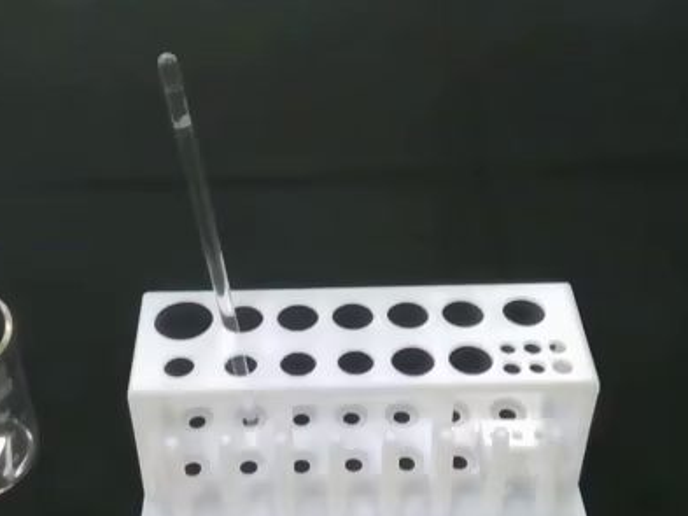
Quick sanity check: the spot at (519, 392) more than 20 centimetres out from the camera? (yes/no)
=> yes
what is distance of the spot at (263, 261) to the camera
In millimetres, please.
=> 716 millimetres
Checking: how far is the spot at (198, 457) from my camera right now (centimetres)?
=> 54.7 centimetres
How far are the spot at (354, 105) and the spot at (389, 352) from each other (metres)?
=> 0.363 metres
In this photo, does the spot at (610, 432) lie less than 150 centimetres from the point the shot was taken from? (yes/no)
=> yes
